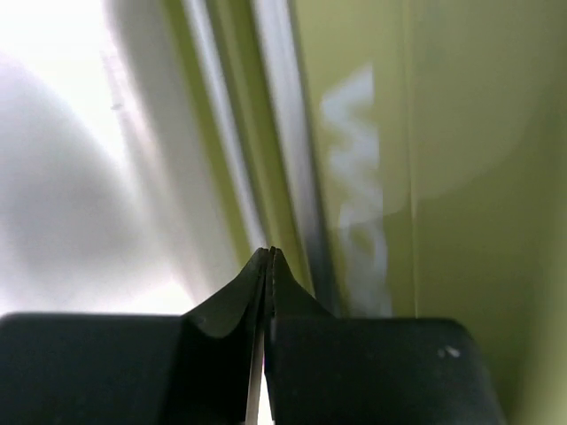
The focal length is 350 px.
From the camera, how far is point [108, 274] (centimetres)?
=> Roughly 21.5 centimetres.
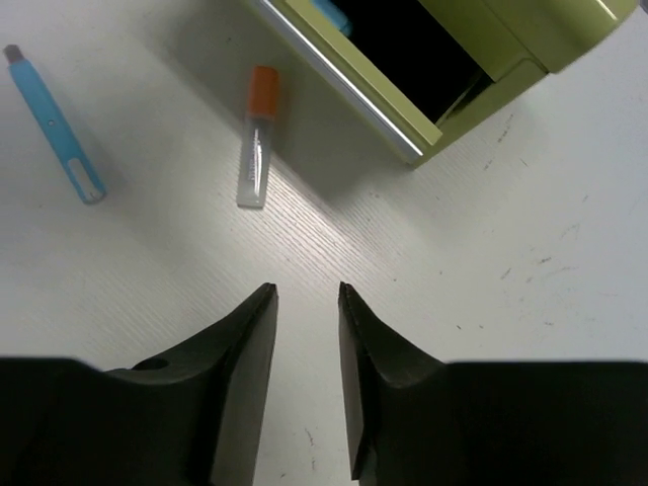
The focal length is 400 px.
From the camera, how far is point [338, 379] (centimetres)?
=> Roughly 33.6 centimetres.
